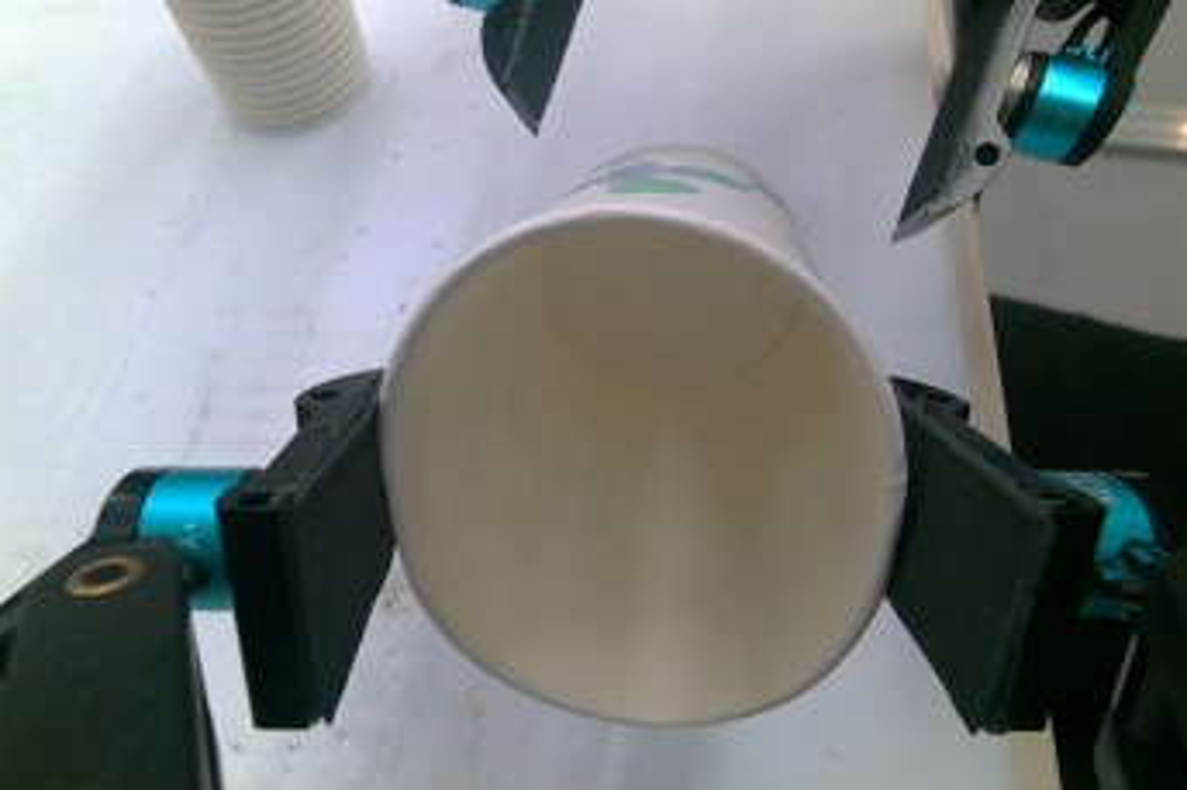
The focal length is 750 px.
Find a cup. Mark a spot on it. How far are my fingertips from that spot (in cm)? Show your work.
Where the fingertips would meet: pixel (619, 463), depth ≈ 11.4 cm
Cup: pixel (643, 457), depth ≈ 14.2 cm
Ahead = object depth - fingertip depth = 14.2 - 11.4 = 2.8 cm
Right of the fingertips ≈ 0.7 cm
Down from the fingertips ≈ 0.1 cm
Total distance = sqrt(ahead^2 + right^2 + down^2) = sqrt(2.8^2 + 0.7^2 + 0.1^2) = 2.9 cm
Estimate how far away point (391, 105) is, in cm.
33.9
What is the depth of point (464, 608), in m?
0.098
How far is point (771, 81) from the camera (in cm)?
32.5
